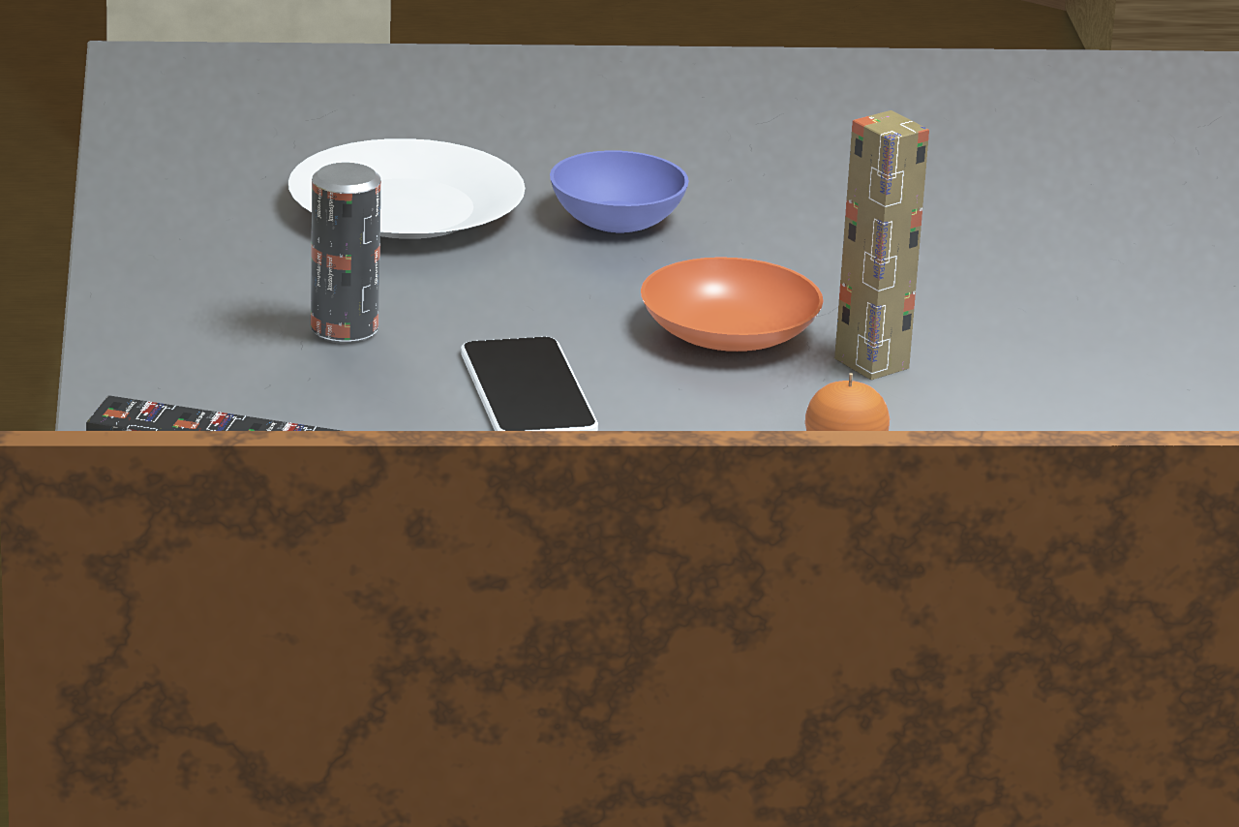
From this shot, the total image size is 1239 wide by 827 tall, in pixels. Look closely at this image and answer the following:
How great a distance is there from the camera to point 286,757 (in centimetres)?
255.6

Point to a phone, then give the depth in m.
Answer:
(528, 385), 3.086 m

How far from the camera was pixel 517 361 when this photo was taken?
312.3cm

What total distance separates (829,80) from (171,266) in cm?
71.7

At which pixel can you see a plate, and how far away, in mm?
[423, 184], 3429 mm

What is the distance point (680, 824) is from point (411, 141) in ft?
3.336

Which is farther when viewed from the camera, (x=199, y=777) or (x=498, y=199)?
(x=498, y=199)

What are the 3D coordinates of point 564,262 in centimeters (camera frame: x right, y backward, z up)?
(-4.5, -330.9, 12.3)

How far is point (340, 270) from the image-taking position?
312.4 cm

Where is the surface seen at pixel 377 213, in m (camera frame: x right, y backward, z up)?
(-0.186, -3.121, 0.154)

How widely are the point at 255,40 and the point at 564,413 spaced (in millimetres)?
2338

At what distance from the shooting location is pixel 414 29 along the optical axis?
5.902 m

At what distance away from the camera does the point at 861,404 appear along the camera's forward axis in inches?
117.47

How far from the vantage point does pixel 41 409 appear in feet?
15.636

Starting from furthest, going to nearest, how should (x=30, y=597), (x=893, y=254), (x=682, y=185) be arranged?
(x=682, y=185) → (x=893, y=254) → (x=30, y=597)

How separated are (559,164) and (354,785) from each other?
0.943m

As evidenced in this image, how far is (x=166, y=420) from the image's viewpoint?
9.656 feet

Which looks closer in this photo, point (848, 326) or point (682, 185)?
point (848, 326)

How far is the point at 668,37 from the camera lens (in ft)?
19.419
